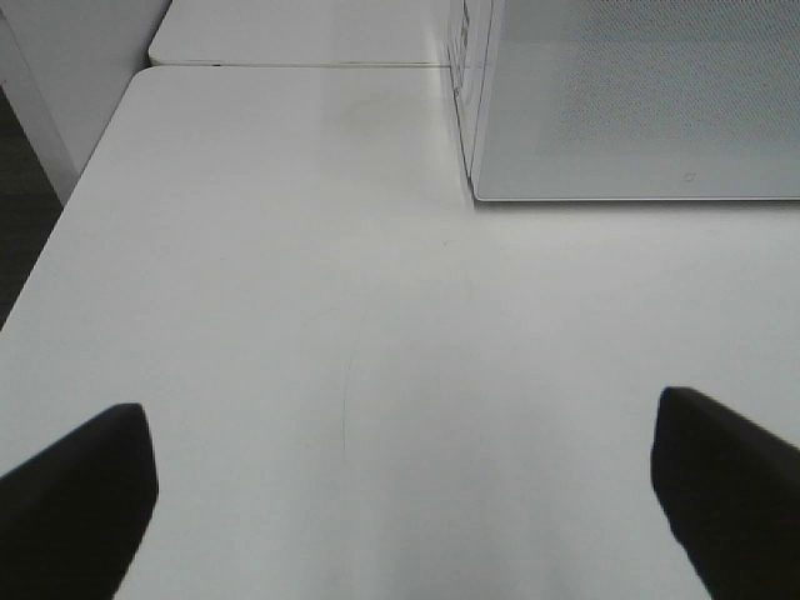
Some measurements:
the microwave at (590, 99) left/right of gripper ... right
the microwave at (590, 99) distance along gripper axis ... 0.37 m
